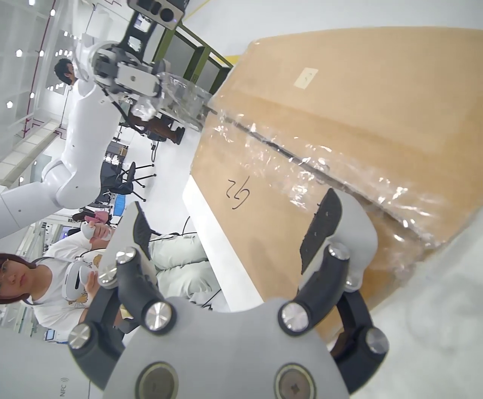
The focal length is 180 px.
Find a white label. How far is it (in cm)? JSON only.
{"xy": [307, 74], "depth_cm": 15.9}
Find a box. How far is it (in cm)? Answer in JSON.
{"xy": [379, 112], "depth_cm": 10.9}
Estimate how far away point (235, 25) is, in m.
2.149
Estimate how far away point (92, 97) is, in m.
0.292
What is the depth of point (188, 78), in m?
1.577
